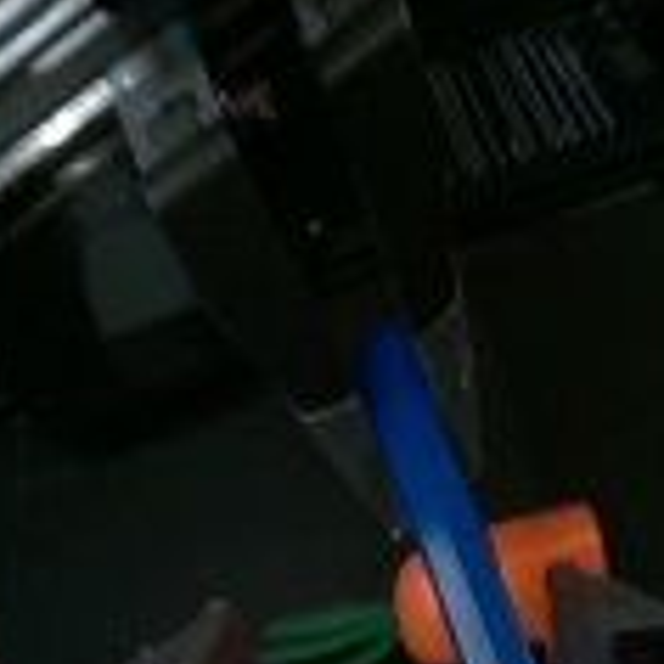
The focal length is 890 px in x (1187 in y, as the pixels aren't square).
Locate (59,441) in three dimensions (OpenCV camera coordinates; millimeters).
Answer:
(-147, 45, 484)

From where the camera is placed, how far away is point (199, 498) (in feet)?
1.43

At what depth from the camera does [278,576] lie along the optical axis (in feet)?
1.29

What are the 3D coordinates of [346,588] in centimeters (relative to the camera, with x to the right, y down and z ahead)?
(0.6, 8.4, 38.2)

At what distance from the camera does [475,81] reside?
24.27 inches

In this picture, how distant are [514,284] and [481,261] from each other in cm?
2.6

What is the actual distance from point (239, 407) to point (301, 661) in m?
0.15

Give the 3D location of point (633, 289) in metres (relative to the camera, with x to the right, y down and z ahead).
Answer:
(0.156, -0.016, 0.456)

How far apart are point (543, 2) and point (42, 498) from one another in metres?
0.42

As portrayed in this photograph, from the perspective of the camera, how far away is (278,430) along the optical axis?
450 mm

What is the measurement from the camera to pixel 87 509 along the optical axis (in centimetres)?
44.7

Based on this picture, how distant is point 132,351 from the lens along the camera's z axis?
1.577ft

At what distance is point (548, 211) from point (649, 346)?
0.10 meters

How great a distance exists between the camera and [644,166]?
1.683ft

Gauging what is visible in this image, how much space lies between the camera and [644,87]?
57.4cm

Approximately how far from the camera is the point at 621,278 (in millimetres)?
463
